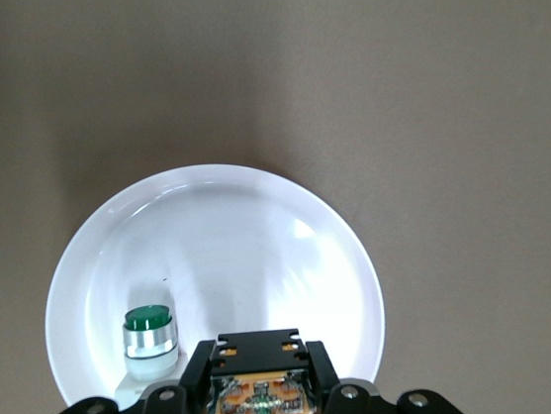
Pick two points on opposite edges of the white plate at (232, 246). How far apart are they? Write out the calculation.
Actual span ≈ 17.3 cm
Edges: (49, 292), (371, 265)
Apparent span = sqrt((371 - 49)^2 + (292 - 265)^2) = 323 px
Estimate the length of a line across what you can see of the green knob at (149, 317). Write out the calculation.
Actual span ≈ 2.3 cm
Edges: (125, 317), (170, 317)
Apparent span = 170 - 125 = 45 px
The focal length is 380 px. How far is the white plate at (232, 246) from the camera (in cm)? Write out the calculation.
Distance = focal length * actual span / apparent span = 380 * 17.3 / 323 = 20.4 cm
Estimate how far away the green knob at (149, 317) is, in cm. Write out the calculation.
Distance = focal length * actual span / apparent span = 380 * 2.3 / 45 = 19.4 cm
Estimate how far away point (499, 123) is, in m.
0.222
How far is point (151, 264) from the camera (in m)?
0.215
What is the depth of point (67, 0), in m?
0.199
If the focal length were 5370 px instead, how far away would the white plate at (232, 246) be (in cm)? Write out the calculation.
Distance = focal length * actual span / apparent span = 5370 * 17.3 / 323 = 287.6 cm
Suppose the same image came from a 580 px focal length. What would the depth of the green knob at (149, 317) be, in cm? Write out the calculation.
Distance = focal length * actual span / apparent span = 580 * 2.3 / 45 = 29.6 cm
